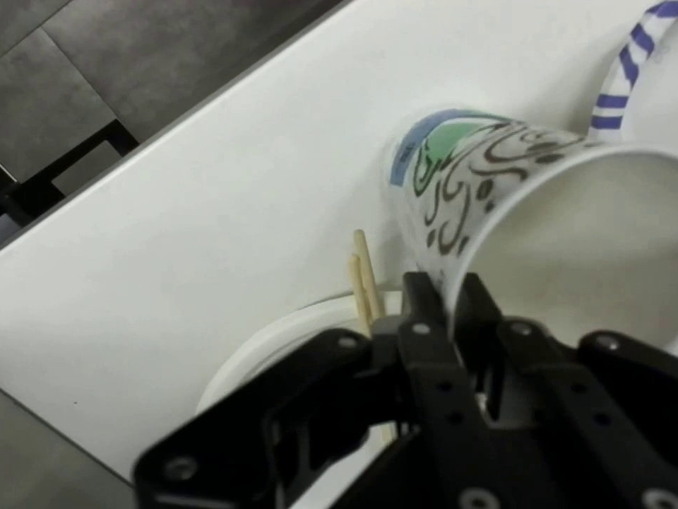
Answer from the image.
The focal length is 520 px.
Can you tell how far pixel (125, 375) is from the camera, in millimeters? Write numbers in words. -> two hundred ninety-three millimetres
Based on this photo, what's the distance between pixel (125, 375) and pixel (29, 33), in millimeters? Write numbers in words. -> one thousand twenty-three millimetres
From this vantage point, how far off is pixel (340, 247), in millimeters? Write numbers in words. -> two hundred sixty-four millimetres
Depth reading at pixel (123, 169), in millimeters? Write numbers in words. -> two hundred forty millimetres
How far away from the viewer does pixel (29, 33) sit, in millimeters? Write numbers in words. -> one thousand thirty-five millimetres
